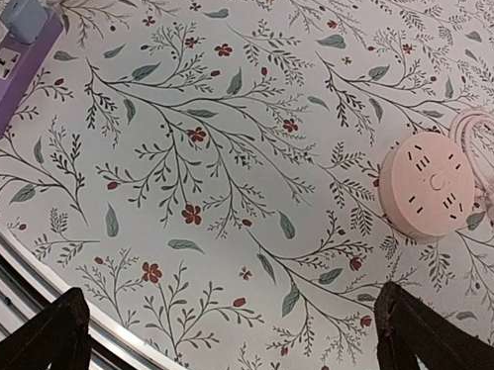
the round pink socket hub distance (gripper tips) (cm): 25.5
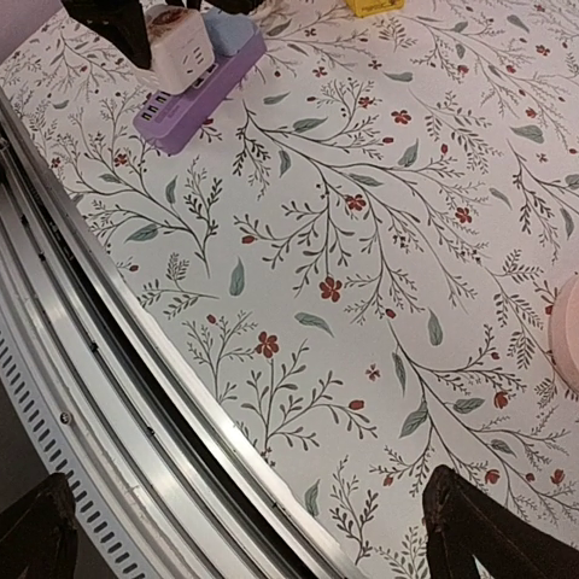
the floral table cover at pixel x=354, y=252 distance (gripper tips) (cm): 24.2
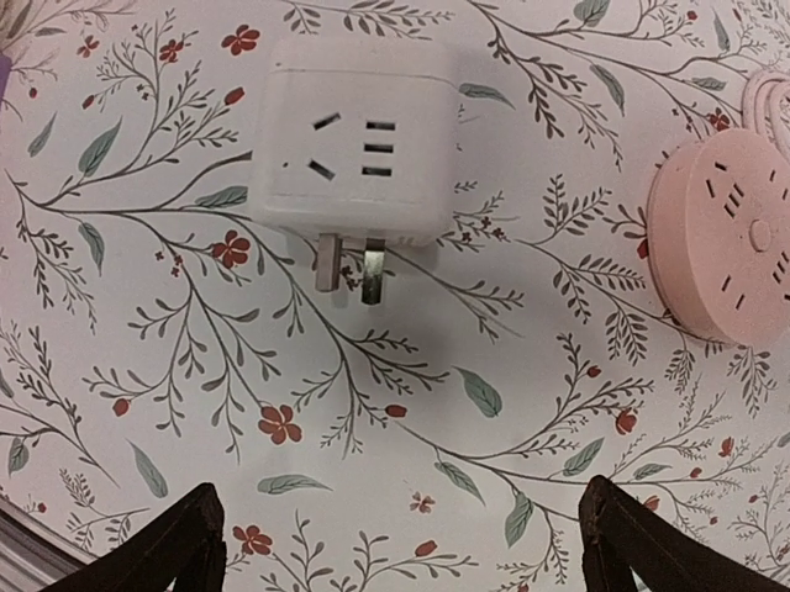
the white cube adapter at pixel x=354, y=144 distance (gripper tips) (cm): 9.3
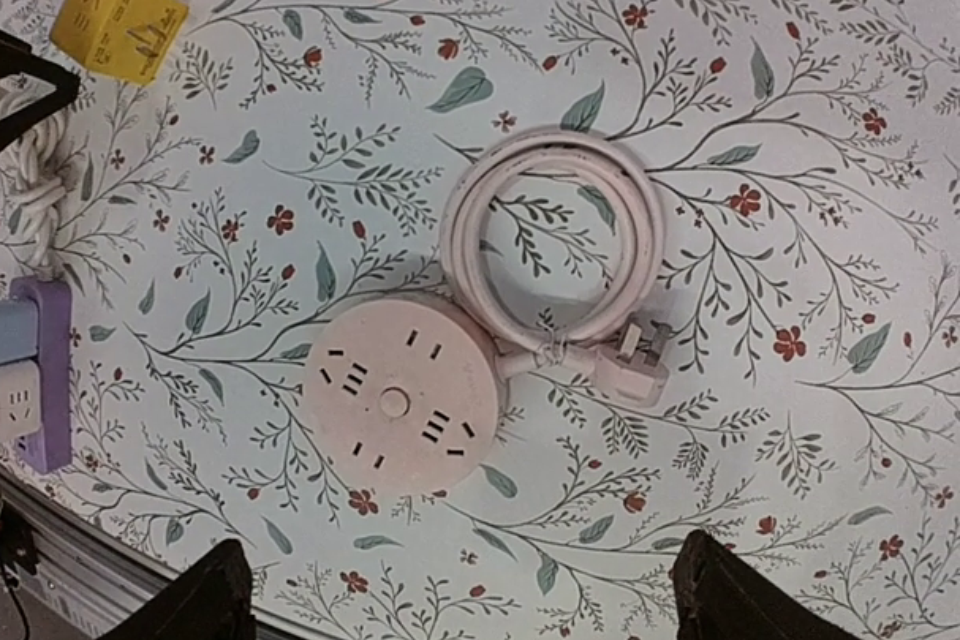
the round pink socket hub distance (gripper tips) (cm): 16.1
